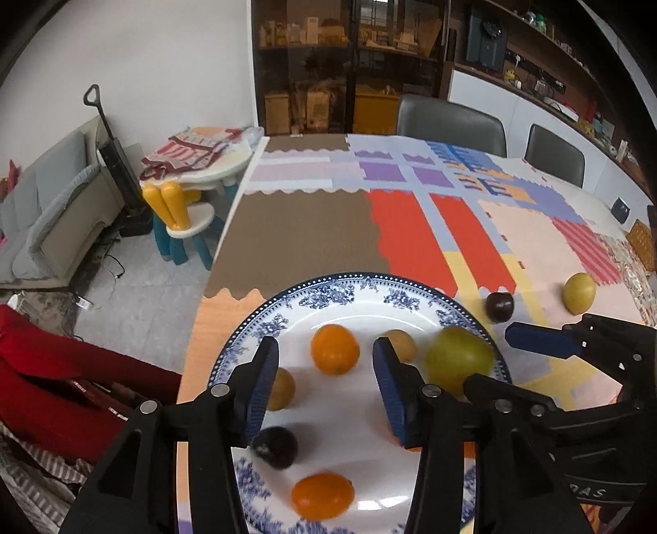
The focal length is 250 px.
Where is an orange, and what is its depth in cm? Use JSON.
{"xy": [334, 347], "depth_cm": 15.4}
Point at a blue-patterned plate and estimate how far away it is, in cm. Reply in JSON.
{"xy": [336, 416], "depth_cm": 14.6}
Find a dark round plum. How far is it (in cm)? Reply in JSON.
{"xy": [277, 445], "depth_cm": 11.5}
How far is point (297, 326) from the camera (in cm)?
18.3
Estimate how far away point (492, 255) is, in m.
0.252
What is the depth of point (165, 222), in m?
0.978
